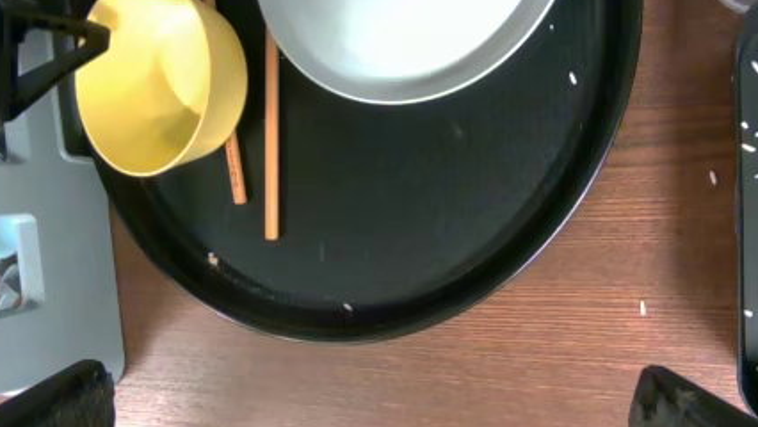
Q: is the small yellow bowl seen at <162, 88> left of the jaws
A: Yes
Q: If the hand keeps moving straight where it points, how far until the fingertips are level with the large round black tray seen at <435, 189> in metres?
A: Approximately 0.225m
Q: Does the ray from the fingers go within 0.037m of the large round black tray seen at <435, 189>?
A: No
Q: how far forward along the approach axis is the small yellow bowl relative to the finger tips
[metres]
A: Approximately 0.313m
